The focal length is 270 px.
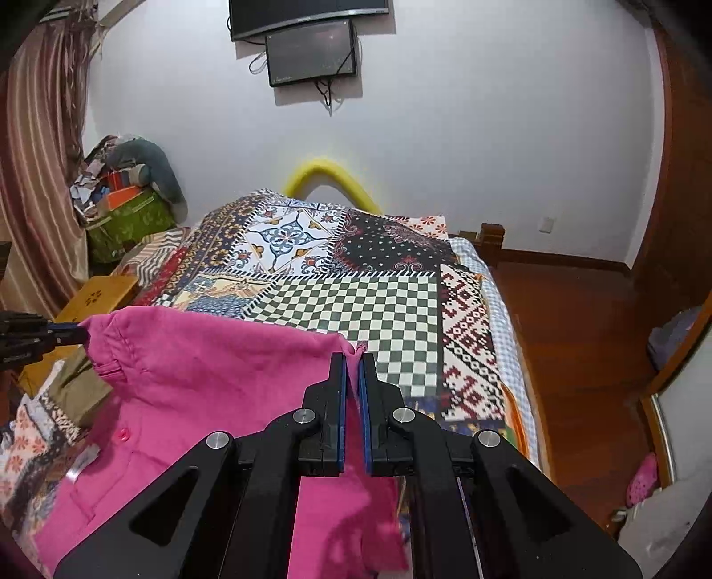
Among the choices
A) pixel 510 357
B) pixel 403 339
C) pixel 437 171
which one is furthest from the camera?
pixel 437 171

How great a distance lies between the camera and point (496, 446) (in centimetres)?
6.0

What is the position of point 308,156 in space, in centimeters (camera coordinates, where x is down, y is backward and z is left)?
(-67.2, -120.9, 19.4)

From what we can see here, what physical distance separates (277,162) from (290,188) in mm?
152

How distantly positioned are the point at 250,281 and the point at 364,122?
99.9 centimetres

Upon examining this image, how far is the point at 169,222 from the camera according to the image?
4.709 ft

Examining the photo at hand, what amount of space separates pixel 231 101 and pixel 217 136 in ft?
0.681

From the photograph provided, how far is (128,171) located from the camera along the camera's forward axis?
1092 mm

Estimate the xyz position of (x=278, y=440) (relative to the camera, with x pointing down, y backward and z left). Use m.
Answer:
(0.040, -0.067, 0.019)

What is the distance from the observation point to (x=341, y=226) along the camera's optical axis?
1.792 feet

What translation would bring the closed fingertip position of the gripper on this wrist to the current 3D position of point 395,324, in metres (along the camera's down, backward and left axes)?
(0.001, -0.219, -0.060)

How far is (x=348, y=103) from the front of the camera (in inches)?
40.18

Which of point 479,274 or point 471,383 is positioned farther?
point 479,274

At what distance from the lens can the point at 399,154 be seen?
1.146 m

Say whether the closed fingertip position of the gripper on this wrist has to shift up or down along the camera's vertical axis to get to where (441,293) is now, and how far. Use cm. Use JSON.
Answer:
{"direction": "up", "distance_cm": 3.9}

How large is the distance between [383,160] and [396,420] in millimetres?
1299

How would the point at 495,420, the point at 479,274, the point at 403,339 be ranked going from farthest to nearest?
the point at 479,274
the point at 403,339
the point at 495,420

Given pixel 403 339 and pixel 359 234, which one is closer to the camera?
pixel 403 339

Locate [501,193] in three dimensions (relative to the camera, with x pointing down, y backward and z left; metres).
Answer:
(-0.514, -1.170, -0.774)

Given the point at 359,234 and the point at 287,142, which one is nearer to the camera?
the point at 359,234

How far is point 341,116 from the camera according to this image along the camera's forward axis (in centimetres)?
106.4

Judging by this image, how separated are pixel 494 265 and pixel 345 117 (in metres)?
0.909

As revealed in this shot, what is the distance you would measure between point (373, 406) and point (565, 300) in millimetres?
1530

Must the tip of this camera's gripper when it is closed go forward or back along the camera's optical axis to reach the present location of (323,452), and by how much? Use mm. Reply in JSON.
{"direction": "back", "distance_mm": 63}

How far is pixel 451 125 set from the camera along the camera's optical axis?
3.316 feet

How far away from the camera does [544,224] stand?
121.5 centimetres

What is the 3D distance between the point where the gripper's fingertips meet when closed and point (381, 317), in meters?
0.237
